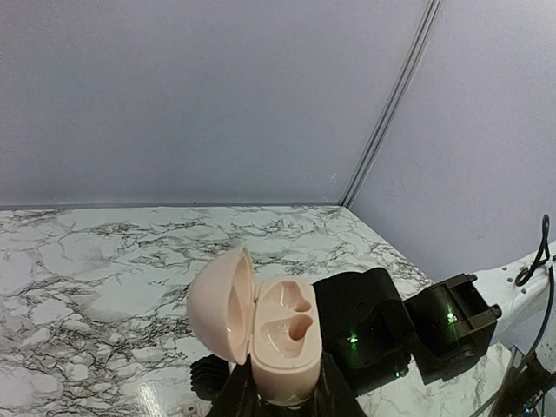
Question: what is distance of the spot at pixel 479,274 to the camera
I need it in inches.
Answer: 9.3 inches

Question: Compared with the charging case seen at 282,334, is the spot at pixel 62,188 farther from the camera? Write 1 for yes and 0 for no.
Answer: 1

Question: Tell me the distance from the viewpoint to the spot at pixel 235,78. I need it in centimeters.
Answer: 55.8 centimeters

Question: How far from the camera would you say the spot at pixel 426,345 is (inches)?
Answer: 8.3 inches

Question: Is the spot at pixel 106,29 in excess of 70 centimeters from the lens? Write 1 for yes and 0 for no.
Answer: 0

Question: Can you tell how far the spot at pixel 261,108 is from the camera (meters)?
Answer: 0.634 meters

